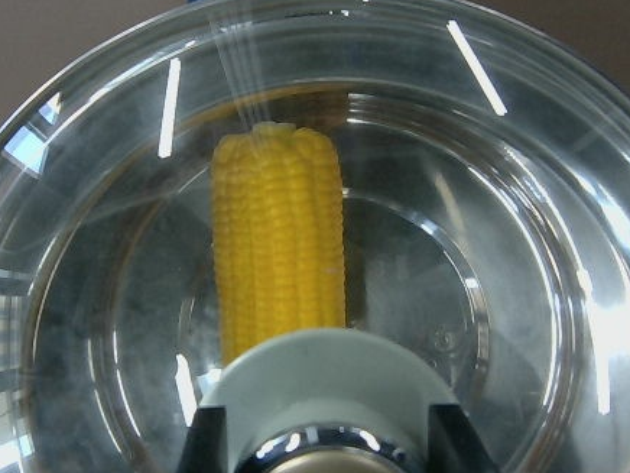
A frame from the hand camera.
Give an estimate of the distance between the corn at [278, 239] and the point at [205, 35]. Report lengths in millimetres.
77

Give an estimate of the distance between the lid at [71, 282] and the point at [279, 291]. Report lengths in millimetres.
72

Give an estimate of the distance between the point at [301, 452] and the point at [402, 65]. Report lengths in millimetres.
116

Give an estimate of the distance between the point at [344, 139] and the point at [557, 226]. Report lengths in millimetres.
78

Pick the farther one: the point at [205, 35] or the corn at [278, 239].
corn at [278, 239]

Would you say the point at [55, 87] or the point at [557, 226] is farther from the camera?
point at [557, 226]

